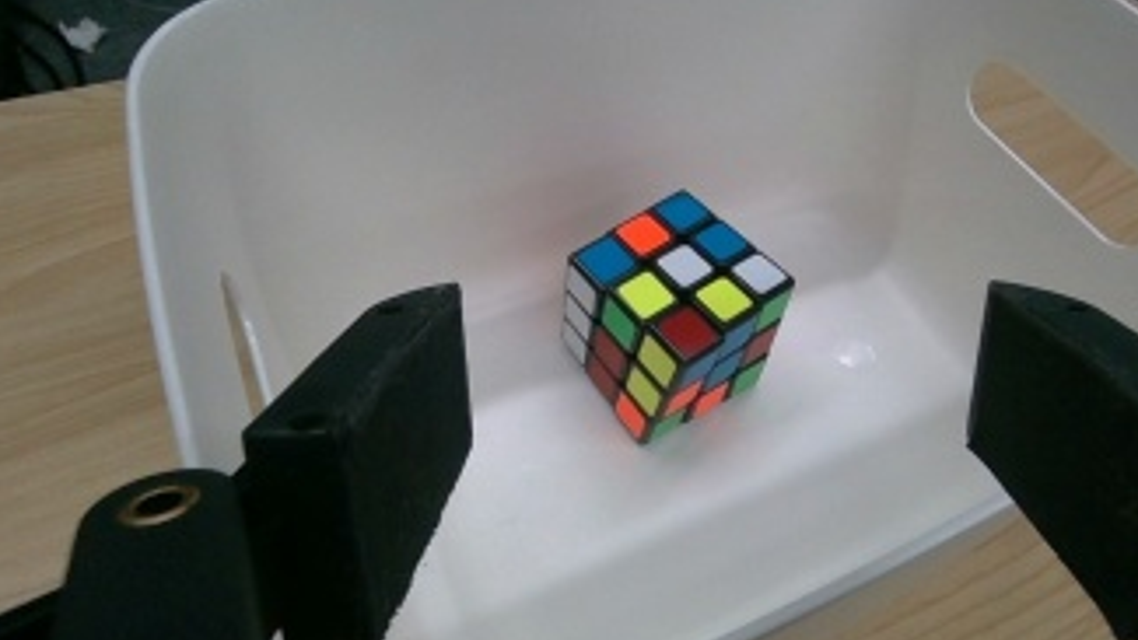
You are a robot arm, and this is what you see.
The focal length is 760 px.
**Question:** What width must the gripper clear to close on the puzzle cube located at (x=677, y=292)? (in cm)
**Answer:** around 8 cm

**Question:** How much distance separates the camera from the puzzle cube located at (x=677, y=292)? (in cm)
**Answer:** around 25 cm

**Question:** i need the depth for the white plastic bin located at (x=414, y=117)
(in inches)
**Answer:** around 9 in

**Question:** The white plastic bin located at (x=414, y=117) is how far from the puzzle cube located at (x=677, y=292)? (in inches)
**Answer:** around 4 in

